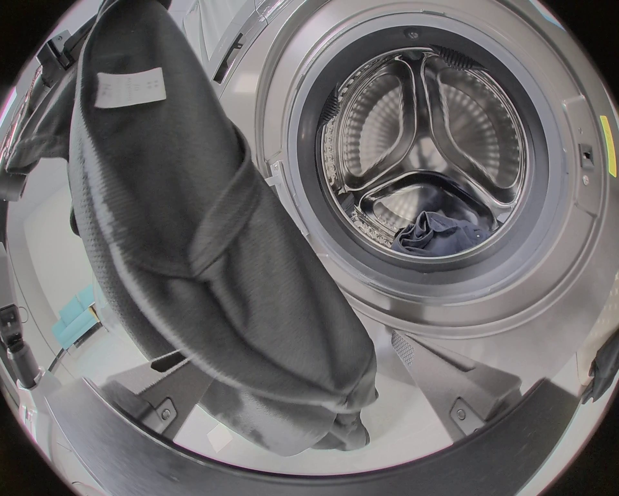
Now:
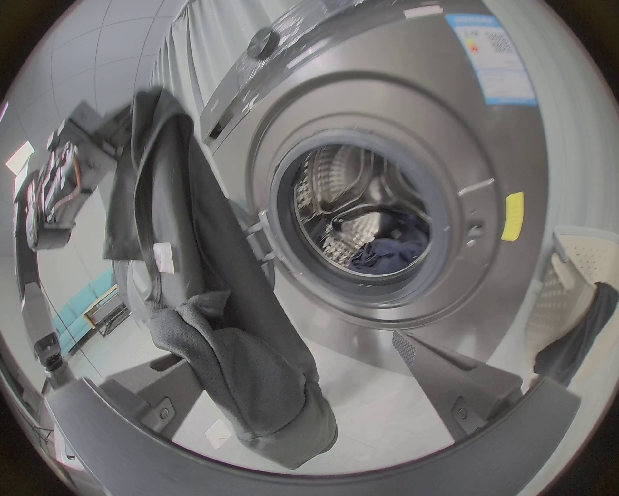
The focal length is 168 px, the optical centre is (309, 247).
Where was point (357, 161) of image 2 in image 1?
[395, 124]
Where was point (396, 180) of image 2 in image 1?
[446, 139]
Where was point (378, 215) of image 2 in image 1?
[421, 189]
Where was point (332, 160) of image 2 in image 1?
[362, 124]
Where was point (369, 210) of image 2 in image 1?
[412, 182]
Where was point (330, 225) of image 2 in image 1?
[358, 206]
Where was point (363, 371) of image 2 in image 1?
[399, 391]
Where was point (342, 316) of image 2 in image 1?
[386, 318]
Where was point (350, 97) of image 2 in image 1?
out of view
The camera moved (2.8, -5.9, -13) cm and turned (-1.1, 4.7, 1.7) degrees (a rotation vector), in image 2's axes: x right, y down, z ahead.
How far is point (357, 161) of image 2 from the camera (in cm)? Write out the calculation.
In image 1: (395, 124)
Lens distortion: too large to triangulate
Depth ~ 46.0 cm
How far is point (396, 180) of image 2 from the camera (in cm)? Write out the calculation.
In image 1: (446, 139)
Lens distortion: too large to triangulate
Depth ~ 41.7 cm
